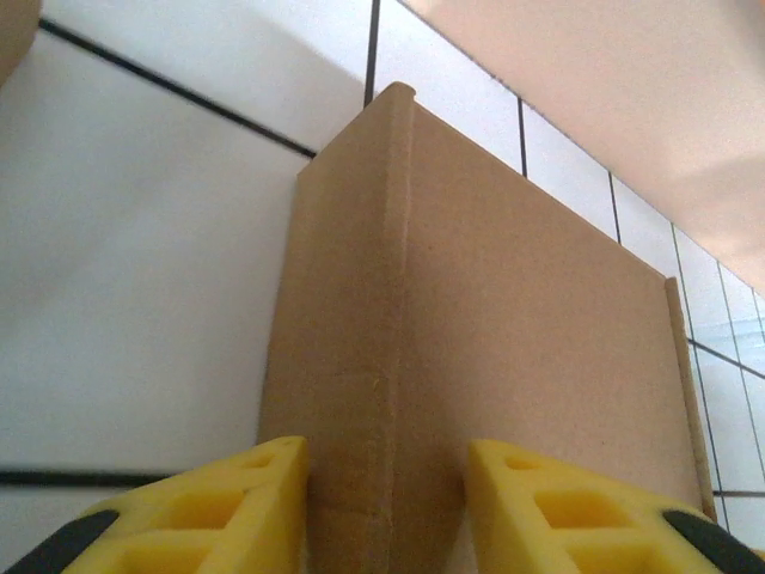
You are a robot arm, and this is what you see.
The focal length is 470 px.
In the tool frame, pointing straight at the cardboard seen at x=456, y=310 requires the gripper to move up.
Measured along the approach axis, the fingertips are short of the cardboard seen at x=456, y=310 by 1 inch.
